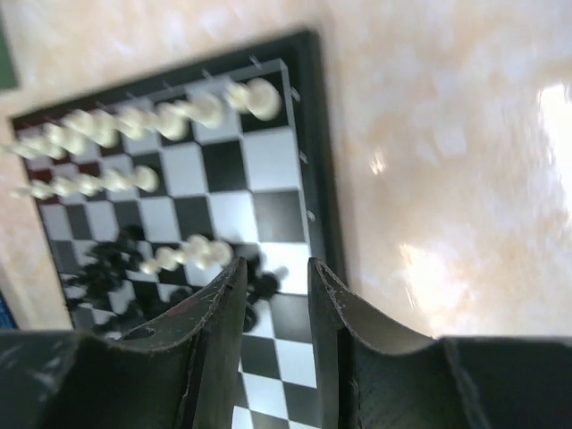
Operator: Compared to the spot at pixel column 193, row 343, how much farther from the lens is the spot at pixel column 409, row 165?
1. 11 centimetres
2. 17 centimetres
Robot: 1
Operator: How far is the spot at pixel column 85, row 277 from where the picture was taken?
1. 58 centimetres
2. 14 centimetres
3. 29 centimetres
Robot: 3
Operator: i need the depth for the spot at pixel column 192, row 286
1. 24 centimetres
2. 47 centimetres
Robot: 1
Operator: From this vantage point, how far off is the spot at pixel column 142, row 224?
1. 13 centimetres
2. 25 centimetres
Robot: 2
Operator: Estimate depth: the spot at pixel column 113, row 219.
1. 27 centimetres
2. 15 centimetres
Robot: 1
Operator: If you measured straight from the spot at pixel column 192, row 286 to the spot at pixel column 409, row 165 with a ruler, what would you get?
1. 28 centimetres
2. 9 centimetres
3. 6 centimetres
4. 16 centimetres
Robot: 4
